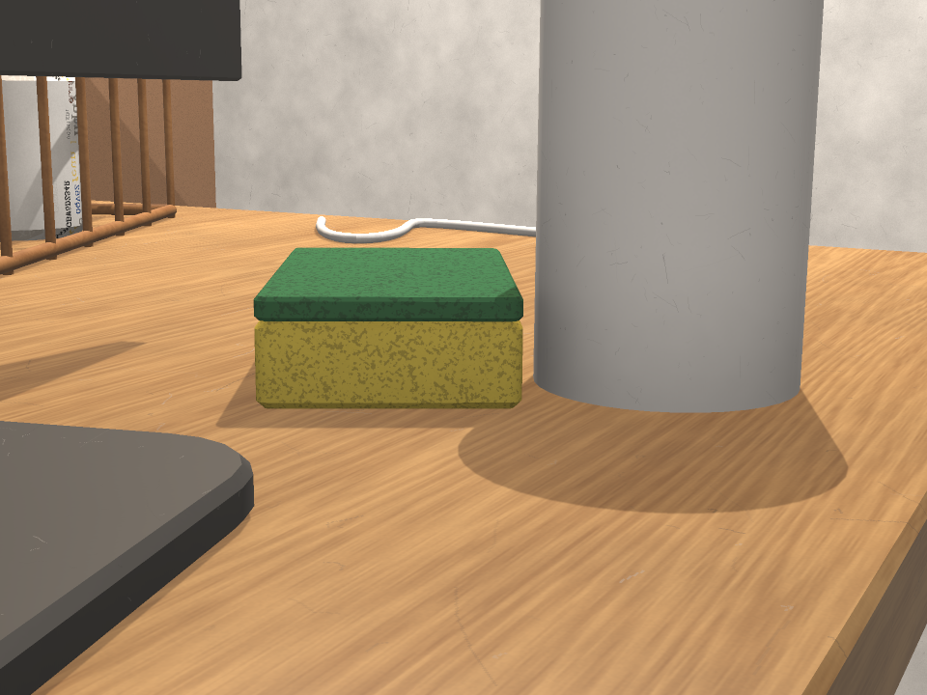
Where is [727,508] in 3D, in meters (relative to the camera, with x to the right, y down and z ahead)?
(0.050, 0.030, 0.240)

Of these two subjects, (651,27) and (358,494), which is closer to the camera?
(358,494)

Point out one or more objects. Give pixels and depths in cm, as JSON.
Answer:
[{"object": "mug", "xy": [674, 201], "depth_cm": 30.1}]

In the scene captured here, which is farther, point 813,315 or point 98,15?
point 813,315

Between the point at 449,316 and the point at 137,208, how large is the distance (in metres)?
0.512

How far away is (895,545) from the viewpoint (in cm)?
22.1

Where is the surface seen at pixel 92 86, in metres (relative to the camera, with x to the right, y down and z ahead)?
(-0.551, -0.387, 1.885)

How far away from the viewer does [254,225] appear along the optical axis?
0.737 meters

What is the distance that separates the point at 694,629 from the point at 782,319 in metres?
0.147

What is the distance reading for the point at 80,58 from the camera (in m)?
0.317

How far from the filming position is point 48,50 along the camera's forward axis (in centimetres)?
30.3

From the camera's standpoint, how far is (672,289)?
0.305 meters

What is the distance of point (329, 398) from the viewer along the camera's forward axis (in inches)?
12.20

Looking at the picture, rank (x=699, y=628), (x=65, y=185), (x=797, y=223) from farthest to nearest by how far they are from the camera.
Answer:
1. (x=65, y=185)
2. (x=797, y=223)
3. (x=699, y=628)

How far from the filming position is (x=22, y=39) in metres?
0.292

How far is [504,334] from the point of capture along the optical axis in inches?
12.13

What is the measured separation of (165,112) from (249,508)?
1.895 ft

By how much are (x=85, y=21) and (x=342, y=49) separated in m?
0.848
